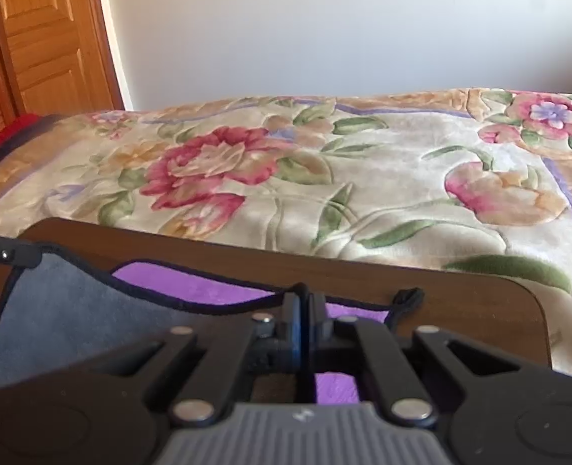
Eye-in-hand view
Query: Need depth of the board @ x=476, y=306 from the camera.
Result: Roughly 26.3 centimetres
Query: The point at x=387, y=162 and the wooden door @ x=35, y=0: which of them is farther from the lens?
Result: The wooden door @ x=35, y=0
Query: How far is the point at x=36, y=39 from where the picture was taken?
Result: Roughly 120.6 centimetres
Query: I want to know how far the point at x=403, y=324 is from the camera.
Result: Roughly 26.3 centimetres
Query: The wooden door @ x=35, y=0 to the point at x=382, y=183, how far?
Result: Roughly 173.1 centimetres
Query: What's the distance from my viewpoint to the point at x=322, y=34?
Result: Roughly 133.0 centimetres
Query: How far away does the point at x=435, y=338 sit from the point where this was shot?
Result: Roughly 7.9 centimetres
